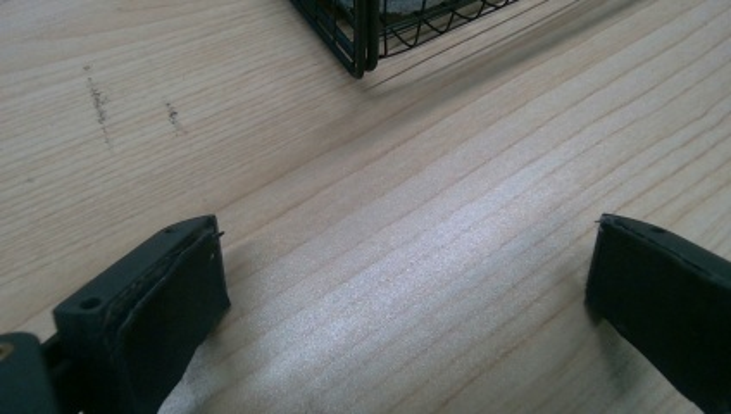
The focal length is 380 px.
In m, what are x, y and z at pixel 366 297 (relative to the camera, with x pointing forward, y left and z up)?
(0.100, 0.000, -0.024)

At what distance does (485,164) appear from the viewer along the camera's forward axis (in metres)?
0.119

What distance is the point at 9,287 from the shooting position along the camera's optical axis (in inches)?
4.05

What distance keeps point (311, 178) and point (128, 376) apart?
72 mm

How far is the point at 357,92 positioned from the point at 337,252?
0.060 meters

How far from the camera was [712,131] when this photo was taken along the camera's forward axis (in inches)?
4.83

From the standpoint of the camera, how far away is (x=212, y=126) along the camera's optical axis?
127 mm

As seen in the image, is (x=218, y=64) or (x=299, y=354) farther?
(x=218, y=64)

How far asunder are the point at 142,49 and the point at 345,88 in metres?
0.082

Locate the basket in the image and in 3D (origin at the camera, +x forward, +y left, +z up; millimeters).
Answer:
[362,40], at (112, 1, 50)

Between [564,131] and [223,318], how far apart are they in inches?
4.71

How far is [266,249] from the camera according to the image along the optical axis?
107mm

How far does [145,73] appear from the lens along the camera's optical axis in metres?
0.138

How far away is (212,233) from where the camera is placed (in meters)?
0.080

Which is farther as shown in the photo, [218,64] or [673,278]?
[218,64]

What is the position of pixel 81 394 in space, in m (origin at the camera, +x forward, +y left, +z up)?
(0.055, 0.042, -0.028)

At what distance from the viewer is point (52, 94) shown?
5.29 inches
